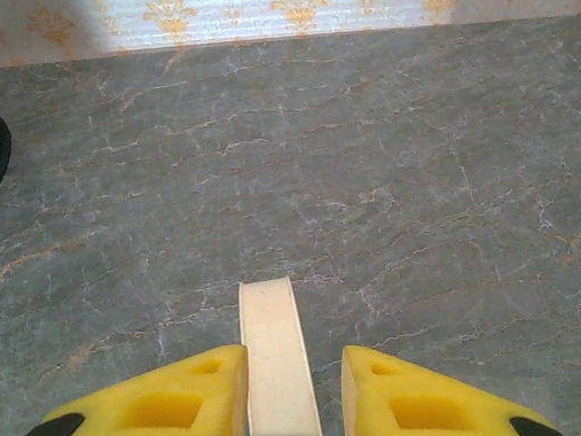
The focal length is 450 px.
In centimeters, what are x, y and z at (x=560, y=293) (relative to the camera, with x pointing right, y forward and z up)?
(17.9, 29.5, -5.0)

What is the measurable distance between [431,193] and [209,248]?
0.180 m

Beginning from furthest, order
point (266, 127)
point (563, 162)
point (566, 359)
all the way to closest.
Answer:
point (266, 127)
point (563, 162)
point (566, 359)

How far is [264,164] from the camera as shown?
39.1cm

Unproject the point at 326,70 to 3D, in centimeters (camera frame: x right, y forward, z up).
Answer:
(3.6, 44.6, 14.9)

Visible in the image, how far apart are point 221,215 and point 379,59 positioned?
0.748 ft

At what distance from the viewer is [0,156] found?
43.4 centimetres

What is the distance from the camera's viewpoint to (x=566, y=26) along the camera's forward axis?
16.96 inches

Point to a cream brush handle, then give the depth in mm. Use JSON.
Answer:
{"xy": [274, 341], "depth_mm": 165}

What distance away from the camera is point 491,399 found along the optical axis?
7.0cm

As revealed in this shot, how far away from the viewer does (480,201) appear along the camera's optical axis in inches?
13.39

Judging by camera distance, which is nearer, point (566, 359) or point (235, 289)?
point (566, 359)

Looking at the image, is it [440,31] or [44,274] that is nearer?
[44,274]

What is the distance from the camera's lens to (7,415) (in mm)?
307

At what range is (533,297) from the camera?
0.971 ft

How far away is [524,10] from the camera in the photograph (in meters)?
0.439

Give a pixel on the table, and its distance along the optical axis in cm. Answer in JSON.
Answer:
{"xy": [463, 191], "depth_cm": 34.7}

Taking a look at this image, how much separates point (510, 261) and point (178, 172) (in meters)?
0.278

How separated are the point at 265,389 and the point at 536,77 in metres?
0.386
